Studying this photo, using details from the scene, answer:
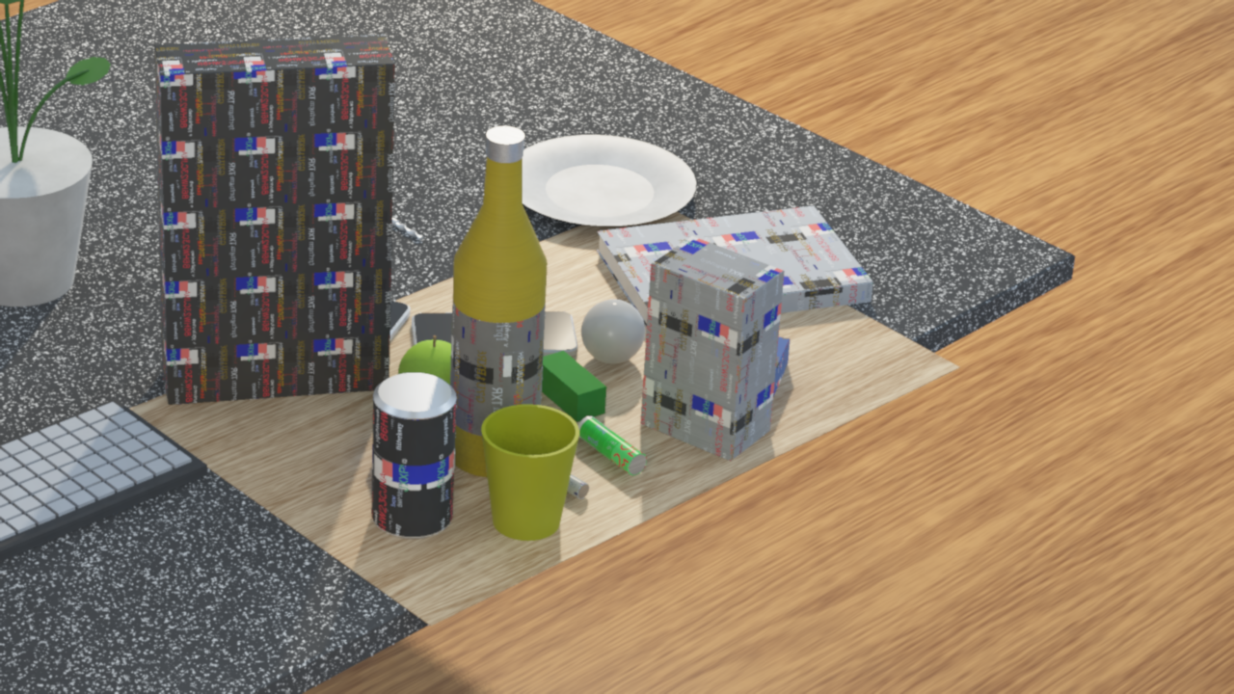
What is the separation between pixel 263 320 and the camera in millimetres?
2734

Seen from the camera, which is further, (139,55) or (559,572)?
(559,572)

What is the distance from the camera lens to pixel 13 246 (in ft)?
9.322

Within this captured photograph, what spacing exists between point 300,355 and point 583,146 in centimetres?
52.3

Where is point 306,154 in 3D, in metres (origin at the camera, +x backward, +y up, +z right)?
(-2.661, 0.158, -0.256)

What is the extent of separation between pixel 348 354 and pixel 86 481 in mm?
269

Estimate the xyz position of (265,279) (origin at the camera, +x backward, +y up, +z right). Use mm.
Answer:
(-2713, 57, -295)

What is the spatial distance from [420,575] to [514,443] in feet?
0.468

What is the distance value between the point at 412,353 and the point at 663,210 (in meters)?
0.409

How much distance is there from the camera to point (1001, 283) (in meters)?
3.014

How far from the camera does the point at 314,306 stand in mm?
2738

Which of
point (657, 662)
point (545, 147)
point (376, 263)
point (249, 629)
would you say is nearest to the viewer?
point (249, 629)

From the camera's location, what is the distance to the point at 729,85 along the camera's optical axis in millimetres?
4692

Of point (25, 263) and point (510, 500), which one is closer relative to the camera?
point (510, 500)

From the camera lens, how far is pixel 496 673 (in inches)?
135.99

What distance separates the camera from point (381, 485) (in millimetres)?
2586

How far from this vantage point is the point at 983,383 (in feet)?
13.178
